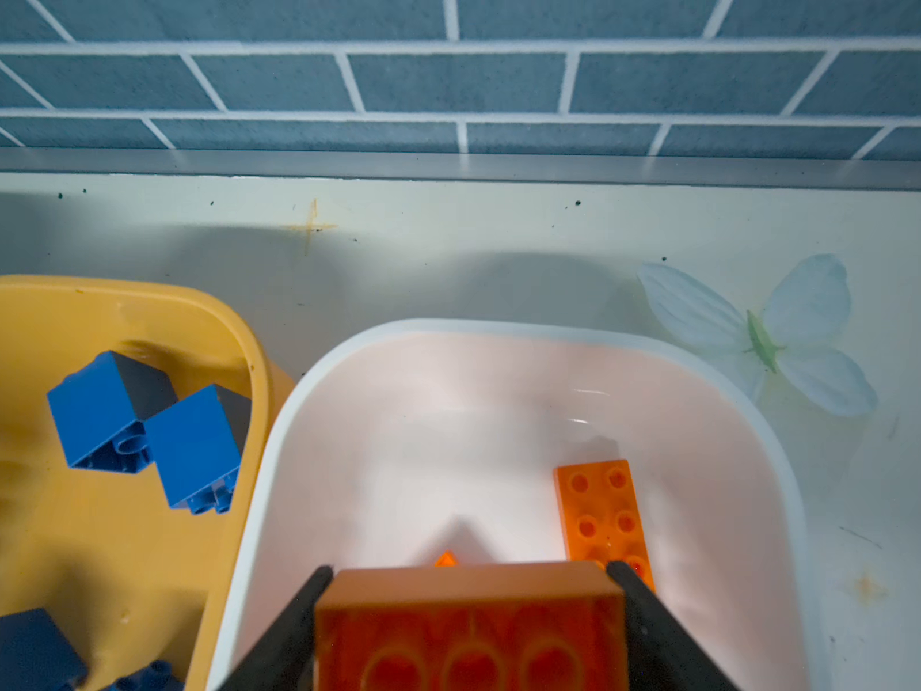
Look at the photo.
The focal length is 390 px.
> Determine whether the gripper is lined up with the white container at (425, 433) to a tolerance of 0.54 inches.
no
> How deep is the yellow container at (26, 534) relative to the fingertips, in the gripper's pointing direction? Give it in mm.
About 72 millimetres, forward only.
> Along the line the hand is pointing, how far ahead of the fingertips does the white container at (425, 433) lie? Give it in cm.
About 8.8 centimetres.
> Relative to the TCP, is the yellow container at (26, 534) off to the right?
no
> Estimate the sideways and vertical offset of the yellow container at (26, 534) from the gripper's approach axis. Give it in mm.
It's 209 millimetres left and 65 millimetres down in the gripper's frame.
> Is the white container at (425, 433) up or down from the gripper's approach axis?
In the gripper's frame, pointing straight at the white container at (425, 433) requires the gripper to move down.
